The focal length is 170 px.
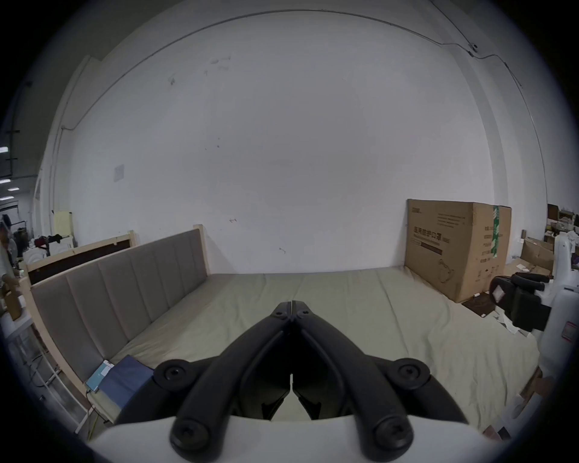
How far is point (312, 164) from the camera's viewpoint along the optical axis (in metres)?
1.059

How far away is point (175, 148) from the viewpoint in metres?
1.090

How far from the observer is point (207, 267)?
1182mm

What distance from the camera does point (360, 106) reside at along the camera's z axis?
953 millimetres

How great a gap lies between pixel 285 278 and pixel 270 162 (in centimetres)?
76.6

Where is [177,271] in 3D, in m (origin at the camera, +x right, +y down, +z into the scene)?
(-0.636, 0.224, 0.824)

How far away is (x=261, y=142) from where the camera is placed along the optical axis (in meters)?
1.054

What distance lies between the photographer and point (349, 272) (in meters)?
1.092

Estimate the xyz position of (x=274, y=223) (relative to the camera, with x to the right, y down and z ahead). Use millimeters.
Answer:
(-99, -58, 1135)

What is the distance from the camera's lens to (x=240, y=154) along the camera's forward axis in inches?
42.31

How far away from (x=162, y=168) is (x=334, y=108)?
1435 millimetres

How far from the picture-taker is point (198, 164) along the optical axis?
110.2 centimetres

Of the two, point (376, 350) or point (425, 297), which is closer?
point (376, 350)

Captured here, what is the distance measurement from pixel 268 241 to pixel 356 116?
1.090 metres

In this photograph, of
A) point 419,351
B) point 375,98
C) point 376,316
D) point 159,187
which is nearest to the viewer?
point 419,351

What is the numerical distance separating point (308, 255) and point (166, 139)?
1.523 m

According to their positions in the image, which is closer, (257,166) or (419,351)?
(419,351)

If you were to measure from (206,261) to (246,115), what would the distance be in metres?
1.119

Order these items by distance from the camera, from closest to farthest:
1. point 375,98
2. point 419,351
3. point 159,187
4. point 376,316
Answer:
point 419,351
point 376,316
point 375,98
point 159,187

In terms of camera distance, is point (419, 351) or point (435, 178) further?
point (435, 178)

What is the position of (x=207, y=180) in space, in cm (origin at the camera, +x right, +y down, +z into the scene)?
(-59.6, -37.8, 111.6)

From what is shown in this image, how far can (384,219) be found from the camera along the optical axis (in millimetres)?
1082

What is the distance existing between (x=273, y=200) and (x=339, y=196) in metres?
0.433
